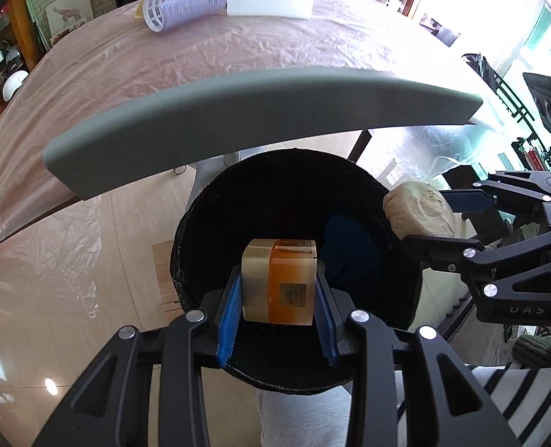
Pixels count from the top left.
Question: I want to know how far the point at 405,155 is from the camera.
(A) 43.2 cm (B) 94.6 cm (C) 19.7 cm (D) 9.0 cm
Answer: (A)

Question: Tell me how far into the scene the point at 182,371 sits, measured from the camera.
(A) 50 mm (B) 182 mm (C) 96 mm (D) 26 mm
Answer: (A)

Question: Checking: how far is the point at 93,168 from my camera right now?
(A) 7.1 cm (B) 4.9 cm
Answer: (A)

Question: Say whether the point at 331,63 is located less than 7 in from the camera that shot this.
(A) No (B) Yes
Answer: (B)

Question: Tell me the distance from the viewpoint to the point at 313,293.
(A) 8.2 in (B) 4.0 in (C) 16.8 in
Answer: (B)

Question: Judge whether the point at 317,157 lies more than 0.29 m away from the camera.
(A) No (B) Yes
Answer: (A)

